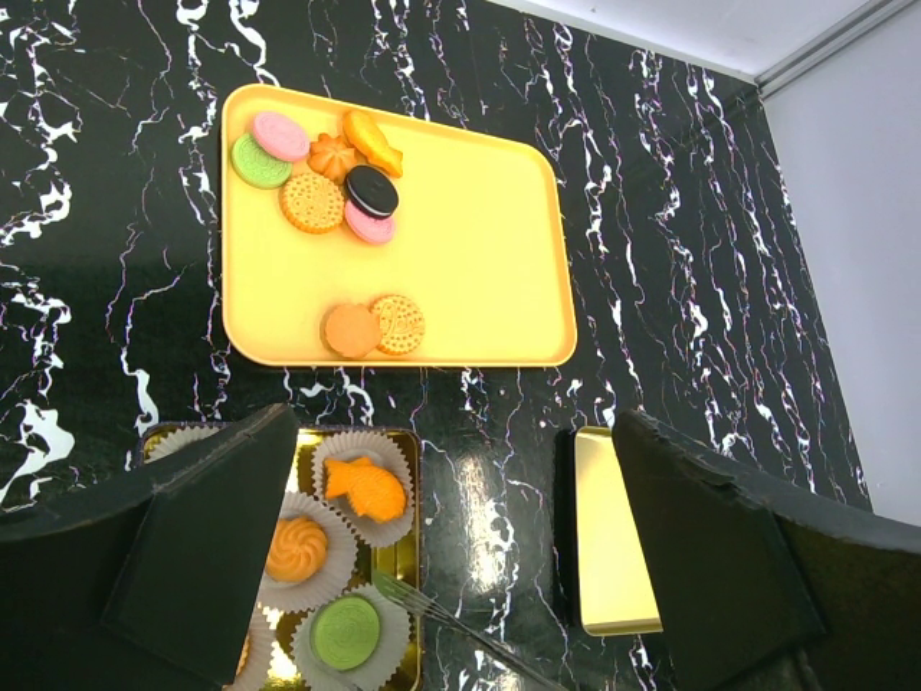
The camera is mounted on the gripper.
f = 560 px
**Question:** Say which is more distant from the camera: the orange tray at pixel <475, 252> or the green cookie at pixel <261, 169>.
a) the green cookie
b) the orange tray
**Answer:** b

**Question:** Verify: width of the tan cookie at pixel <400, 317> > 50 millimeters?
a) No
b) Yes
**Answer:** a

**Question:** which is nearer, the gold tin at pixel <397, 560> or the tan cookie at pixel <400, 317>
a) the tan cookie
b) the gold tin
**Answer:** b

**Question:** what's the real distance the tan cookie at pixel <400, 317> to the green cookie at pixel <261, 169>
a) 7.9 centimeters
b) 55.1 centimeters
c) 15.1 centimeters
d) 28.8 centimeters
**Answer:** c

